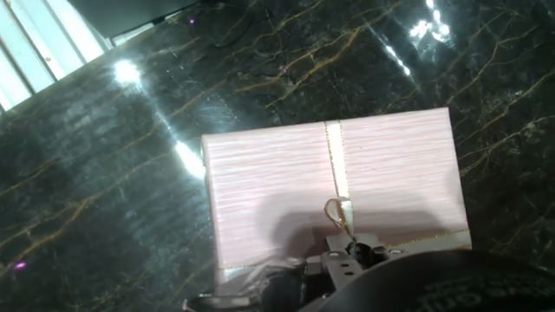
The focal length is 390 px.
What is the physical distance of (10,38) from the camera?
12.13 inches

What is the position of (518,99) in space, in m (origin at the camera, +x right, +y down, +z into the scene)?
(0.203, -0.052, 0.342)

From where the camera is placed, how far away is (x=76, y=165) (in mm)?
300

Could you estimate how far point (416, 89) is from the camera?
33.3 centimetres

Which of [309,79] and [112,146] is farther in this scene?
[309,79]

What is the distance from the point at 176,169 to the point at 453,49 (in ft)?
0.833

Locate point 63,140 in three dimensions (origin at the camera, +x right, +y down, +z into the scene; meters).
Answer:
(-0.168, -0.014, 0.301)

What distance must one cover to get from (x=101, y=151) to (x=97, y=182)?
0.024 meters

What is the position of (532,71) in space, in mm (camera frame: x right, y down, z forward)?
(218, -77, 346)

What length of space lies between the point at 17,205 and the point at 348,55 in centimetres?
28.3

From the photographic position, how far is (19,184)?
29.5cm

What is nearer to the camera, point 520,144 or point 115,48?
point 115,48

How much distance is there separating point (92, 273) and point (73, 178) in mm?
72

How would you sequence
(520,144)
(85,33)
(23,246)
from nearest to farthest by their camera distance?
(23,246)
(85,33)
(520,144)

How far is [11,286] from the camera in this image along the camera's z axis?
0.287 metres

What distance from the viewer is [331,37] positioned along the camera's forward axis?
0.331 metres

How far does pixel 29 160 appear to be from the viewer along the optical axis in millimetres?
297

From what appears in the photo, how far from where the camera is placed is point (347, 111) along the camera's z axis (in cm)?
32.6

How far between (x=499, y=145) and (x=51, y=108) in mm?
365

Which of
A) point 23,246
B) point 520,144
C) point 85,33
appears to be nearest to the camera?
point 23,246

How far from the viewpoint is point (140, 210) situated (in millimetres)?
302

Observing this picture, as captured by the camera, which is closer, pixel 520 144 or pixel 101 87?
pixel 101 87

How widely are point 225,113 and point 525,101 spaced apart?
0.259m
